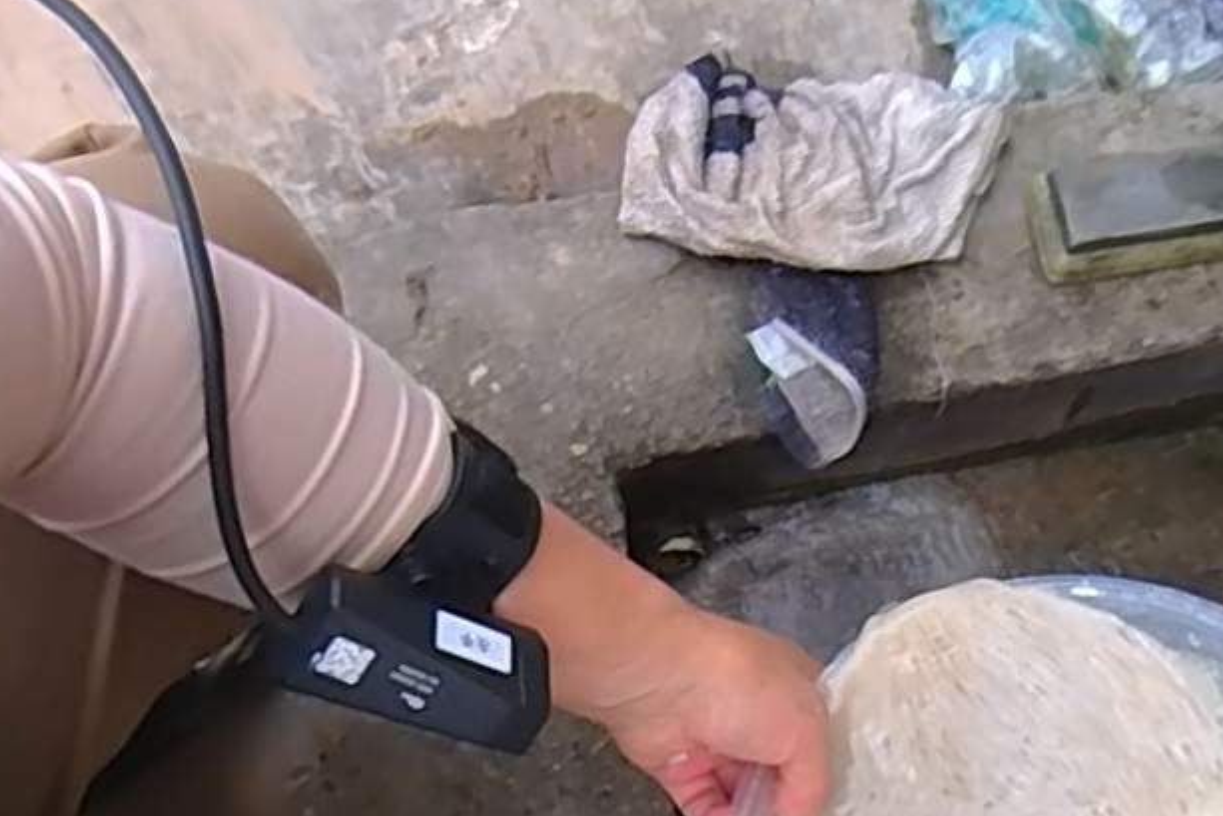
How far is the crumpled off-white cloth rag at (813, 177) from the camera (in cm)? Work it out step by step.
Opposite edges: (625, 145), (993, 179)
True size ~ 18.6 cm
Size in the image = sqrt((993 - 625)**2 + (179 - 145)**2) = 370 px
Focal length ~ 1140 px
Depth = focal length * true size / size in the image = 1140 * 18.6 / 370 = 57.3 cm
